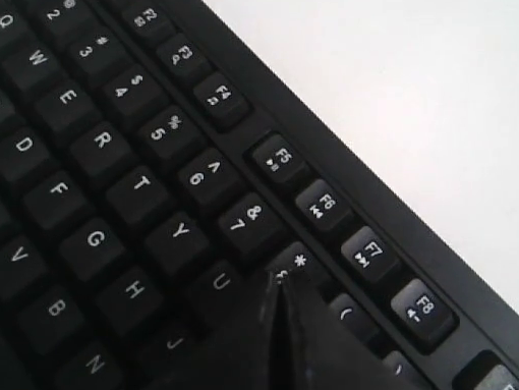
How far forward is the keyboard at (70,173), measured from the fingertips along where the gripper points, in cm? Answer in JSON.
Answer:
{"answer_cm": 4.3}
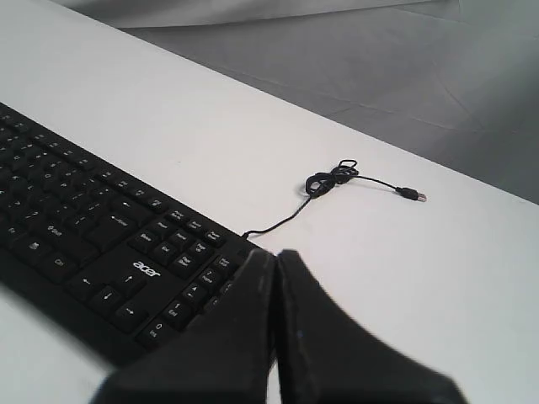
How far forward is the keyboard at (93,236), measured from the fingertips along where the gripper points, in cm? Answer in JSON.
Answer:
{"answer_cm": 18.6}
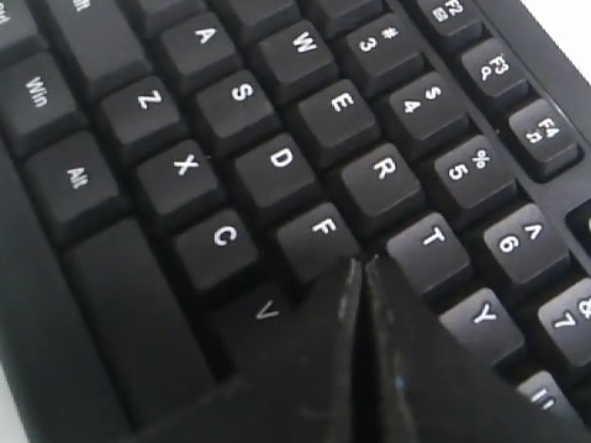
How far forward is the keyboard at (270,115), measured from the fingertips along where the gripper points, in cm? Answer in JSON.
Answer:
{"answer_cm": 3.4}
